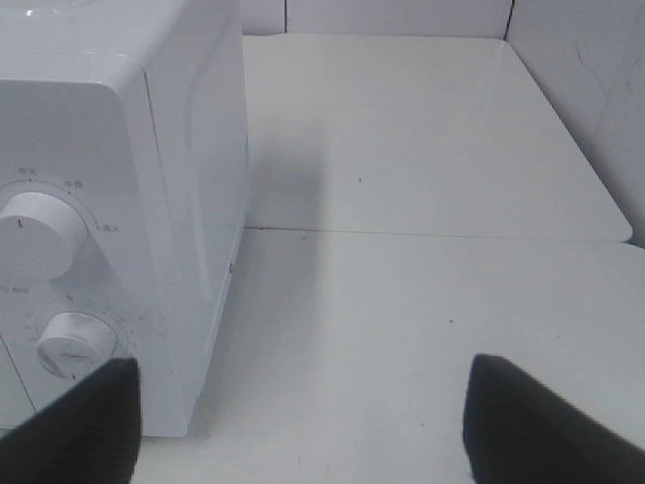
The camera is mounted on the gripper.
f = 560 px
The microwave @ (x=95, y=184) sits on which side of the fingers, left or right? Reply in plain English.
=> The lateral correction needed for the microwave @ (x=95, y=184) is to the left.
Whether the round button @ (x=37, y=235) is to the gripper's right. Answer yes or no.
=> no
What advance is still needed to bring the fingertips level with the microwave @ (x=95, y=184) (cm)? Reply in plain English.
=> Counting only the direction the gripper points, the microwave @ (x=95, y=184) is ahead of the jaw tips by 14 cm.
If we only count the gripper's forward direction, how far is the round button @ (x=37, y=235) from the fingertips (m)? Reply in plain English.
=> Measured along the approach axis, the fingertips are short of the round button @ (x=37, y=235) by 0.13 m.
